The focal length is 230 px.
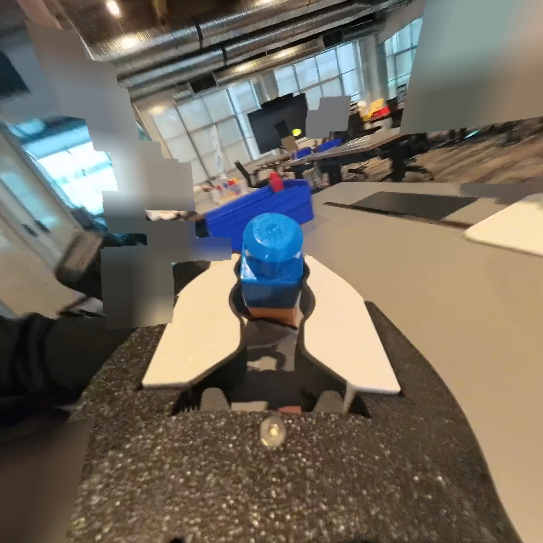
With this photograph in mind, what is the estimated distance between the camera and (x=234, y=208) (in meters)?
0.76

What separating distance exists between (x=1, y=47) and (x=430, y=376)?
15.874 feet

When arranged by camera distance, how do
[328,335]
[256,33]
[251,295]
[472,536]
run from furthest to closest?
1. [256,33]
2. [251,295]
3. [328,335]
4. [472,536]

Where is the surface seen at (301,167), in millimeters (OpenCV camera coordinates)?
(482, -1675, 3681)

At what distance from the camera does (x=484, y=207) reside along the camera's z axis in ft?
1.27

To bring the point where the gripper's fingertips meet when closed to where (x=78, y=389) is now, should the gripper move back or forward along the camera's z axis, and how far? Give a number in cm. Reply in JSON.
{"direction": "forward", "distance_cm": 19.1}

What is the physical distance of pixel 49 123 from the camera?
3.72m

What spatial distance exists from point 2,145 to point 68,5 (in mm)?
1886

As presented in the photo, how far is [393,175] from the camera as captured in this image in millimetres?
2469

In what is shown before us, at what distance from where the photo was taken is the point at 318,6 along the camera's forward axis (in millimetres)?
4136

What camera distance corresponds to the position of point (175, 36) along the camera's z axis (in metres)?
3.53

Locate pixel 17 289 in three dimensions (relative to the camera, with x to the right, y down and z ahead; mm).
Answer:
(-2295, 162, 2060)

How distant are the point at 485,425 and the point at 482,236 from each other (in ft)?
0.88

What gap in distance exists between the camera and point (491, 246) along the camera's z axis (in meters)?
0.30

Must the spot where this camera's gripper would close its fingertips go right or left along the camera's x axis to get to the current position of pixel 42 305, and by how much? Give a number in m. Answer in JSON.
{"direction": "left", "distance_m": 2.245}

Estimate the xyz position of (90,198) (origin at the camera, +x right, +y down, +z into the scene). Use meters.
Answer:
(-3.449, -1.395, 4.331)

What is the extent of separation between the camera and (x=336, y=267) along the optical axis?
0.39 metres

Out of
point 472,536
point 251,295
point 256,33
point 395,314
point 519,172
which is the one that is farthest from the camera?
point 256,33

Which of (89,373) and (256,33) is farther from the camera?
(256,33)

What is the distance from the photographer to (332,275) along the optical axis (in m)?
0.11

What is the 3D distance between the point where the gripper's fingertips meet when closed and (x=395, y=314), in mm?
197

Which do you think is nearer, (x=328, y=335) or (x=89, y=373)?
(x=328, y=335)

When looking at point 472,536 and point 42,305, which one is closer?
point 472,536

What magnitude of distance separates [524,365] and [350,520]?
0.23 metres

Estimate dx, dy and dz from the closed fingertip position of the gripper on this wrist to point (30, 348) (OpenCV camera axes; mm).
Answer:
(-339, 120, 178)

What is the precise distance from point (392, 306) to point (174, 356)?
0.887 ft

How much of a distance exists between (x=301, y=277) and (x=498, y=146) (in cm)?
440.0
